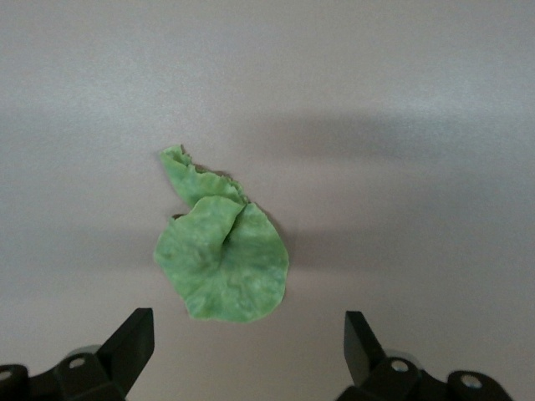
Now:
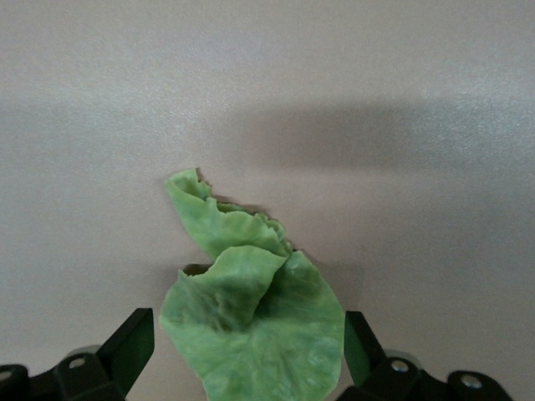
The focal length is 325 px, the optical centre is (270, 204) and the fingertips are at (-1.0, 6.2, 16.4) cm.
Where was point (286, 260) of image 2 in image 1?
[243, 208]
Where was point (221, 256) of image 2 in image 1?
[197, 203]
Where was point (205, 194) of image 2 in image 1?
[187, 162]
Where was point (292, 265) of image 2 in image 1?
[248, 212]
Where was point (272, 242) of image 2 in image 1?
[234, 196]
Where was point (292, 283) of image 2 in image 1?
[248, 225]
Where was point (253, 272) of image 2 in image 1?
[220, 214]
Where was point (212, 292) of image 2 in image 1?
[192, 230]
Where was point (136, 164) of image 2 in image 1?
[137, 142]
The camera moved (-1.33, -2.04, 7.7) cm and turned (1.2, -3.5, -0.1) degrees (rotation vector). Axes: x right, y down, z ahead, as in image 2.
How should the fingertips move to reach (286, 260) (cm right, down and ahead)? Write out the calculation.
In image 1: (243, 208)
Lens distortion: small
Corrected for the turn = (243, 208) rotated by (-1.2, 3.5, 0.1) degrees = (263, 215)
Disparity in y = 215 - 260 = -45 px
Pixels from centre = 215 - 204 = 11 px
Depth = (focal length * move down - pixels from centre * move ahead) / disparity = (325 * (-2.04) - 11 * 7.7) / (-45) = (-663 - 84.7) / (-45) = -747.7 / (-45) = 16.6 cm
Right of the camera = (x - centre x) * depth / focal length = (286 - 270) * 16.6 / 325 = 0.8 cm
Down from the camera = (y - centre y) * depth / focal length = (260 - 204) * 16.6 / 325 = 2.9 cm
From the fingertips = (right, down, depth) - fingertips = (0.8, 2.9, 16.6) - (-1.0, 6.2, 16.4) = (1.8, -3.3, 0.2) cm
Between the fingers? no
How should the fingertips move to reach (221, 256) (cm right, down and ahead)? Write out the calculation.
In image 1: (197, 203)
Lens distortion: small
Corrected for the turn = (197, 203) rotated by (-1.2, 3.5, 0.1) degrees = (218, 210)
Disparity in y = 210 - 256 = -46 px
Pixels from centre = 210 - 204 = 6 px
Depth = (focal length * move down - pixels from centre * move ahead) / disparity = (325 * (-2.04) - 6 * 7.7) / (-46) = (-663 - 46.2) / (-46) = -709.2 / (-46) = 15.4 cm
Right of the camera = (x - centre x) * depth / focal length = (221 - 270) * 15.4 / 325 = -2.3 cm
Down from the camera = (y - centre y) * depth / focal length = (256 - 204) * 15.4 / 325 = 2.5 cm
From the fingertips = (right, down, depth) - fingertips = (-2.3, 2.5, 15.4) - (-1.0, 6.2, 16.4) = (-1.3, -3.7, -1.0) cm
Between the fingers? no
